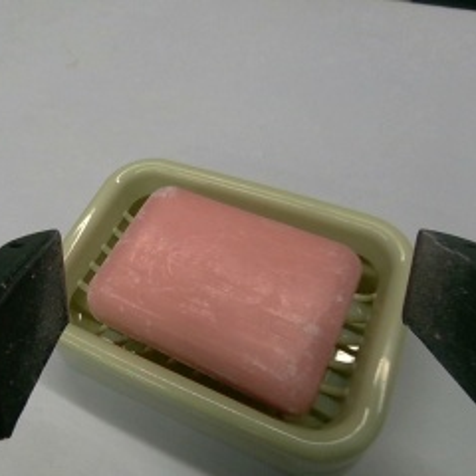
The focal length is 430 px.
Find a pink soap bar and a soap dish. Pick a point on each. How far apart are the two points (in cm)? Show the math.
Pink soap bar: at (225, 286), depth ≈ 13.1 cm
Soap dish: at (312, 443), depth ≈ 11.6 cm
Difference across the image ≈ 4.7 cm
Depth difference = 13.1 − 11.6 = 1.5 cm
Distance = √(difference across the image² + depth difference²) = √(4.7² + 1.5²) = 4.9 cm
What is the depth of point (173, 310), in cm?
13.0
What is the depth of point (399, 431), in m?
0.143
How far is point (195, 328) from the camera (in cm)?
12.7
